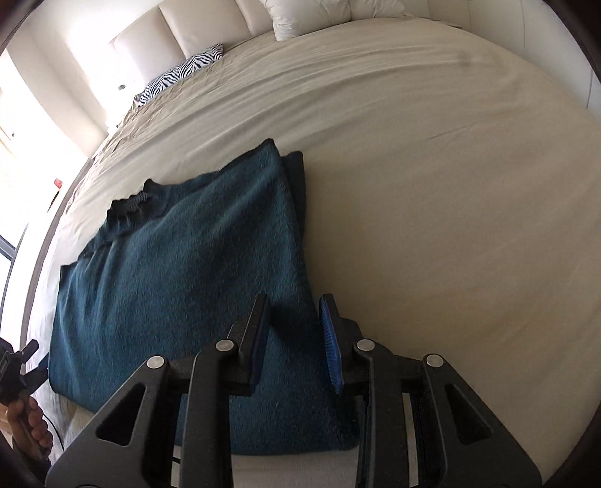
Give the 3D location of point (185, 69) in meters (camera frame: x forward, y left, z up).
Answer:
(1.024, 0.682, 1.063)

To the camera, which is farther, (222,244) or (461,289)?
(222,244)

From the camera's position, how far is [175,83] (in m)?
1.017

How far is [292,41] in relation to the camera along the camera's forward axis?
2.117 feet

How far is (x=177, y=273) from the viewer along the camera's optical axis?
164mm

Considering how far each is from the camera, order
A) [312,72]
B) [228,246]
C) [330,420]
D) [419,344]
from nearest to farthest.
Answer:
1. [330,420]
2. [419,344]
3. [228,246]
4. [312,72]

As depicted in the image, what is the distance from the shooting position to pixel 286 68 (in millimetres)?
423

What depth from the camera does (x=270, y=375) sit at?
0.361 ft

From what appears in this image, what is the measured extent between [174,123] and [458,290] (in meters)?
0.623

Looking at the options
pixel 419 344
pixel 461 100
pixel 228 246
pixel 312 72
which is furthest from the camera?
pixel 312 72

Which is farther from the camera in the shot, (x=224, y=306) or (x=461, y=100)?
(x=461, y=100)

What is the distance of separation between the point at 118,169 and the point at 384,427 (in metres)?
0.705

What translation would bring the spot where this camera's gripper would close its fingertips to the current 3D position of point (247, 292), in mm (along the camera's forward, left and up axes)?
(11, 31, 4)

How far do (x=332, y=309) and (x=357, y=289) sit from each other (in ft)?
0.185

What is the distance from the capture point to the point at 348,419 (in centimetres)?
8.7

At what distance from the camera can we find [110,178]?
464mm

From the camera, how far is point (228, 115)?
36.1 cm

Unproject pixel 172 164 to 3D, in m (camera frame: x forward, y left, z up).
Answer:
(0.327, 0.200, 0.124)

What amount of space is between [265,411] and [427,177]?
21.0 centimetres

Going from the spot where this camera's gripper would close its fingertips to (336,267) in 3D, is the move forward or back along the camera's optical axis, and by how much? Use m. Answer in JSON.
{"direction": "forward", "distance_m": 0.030}

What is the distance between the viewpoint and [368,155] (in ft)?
0.678

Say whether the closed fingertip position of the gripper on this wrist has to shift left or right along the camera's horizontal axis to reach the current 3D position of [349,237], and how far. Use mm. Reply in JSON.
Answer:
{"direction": "right", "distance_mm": 39}

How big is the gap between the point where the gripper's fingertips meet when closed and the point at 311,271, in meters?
0.039

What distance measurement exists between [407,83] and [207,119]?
14.28 inches

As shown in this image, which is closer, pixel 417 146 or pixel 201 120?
pixel 417 146

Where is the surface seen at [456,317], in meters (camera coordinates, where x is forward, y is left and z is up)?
(0.115, -0.101, -0.048)

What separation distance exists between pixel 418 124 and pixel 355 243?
166mm
